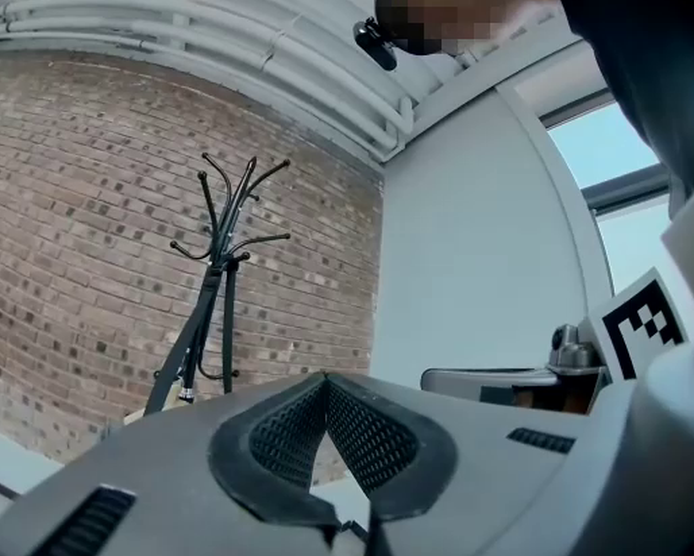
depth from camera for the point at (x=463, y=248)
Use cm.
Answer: About 102.6 cm.
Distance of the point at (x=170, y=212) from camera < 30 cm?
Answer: no
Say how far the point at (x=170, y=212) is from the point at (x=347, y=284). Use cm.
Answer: Best guess: 97.5 cm.
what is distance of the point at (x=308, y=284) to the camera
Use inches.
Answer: About 40.6 in.
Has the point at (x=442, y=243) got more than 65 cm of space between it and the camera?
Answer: yes
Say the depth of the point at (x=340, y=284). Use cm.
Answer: Maybe 116.4 cm.
